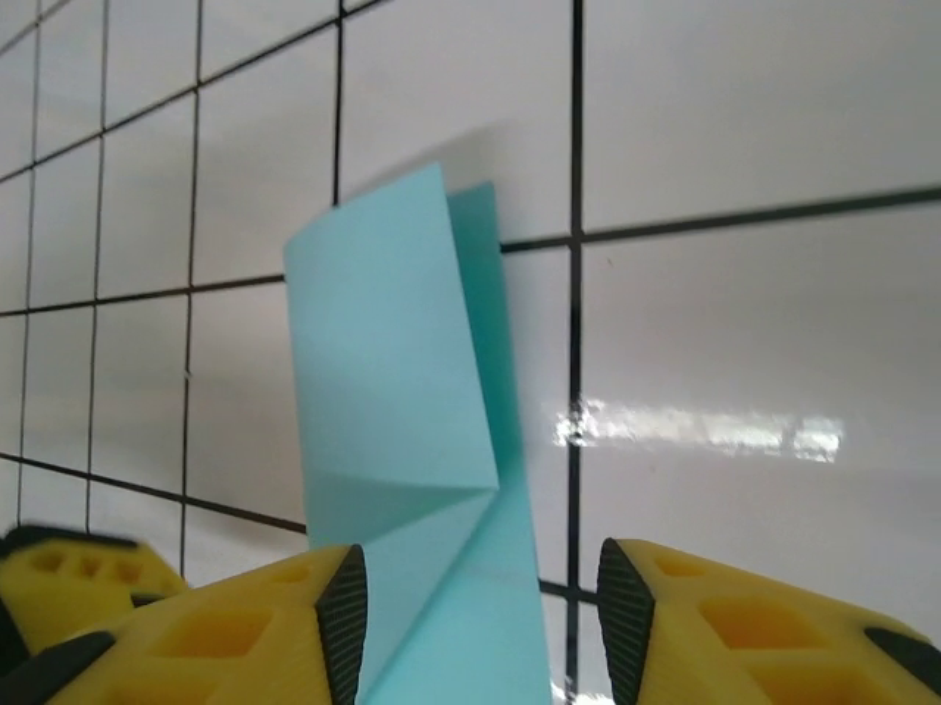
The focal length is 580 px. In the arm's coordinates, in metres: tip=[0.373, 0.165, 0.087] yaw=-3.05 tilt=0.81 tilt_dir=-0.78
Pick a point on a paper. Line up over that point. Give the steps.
Paper: pixel (397, 297)
Going straight down, the gripper lands at: (637, 513)
Error right in the picture ≈ -0.075 m
Error up in the picture ≈ 0.068 m
Picture right, in the arm's axes = (cos(yaw), sin(yaw)) = (cos(-3.05), sin(-3.05)) = (-0.996, -0.091)
Picture up, in the arm's axes = (-sin(yaw), cos(yaw)) = (0.091, -0.996)
Move = error right * picture right + error up * picture up = -0.075 * (-0.996, -0.091) + 0.068 * (0.091, -0.996) = (0.081, -0.061) m
Goal = tip + move = (0.373, 0.165) + (0.081, -0.061) = (0.454, 0.104) m
Length of the move = sqrt(0.081^2 + (-0.061)^2) = 0.101 m
Lined up to begin with (within 0.02 m)? 0.101 >= 0.02, so no
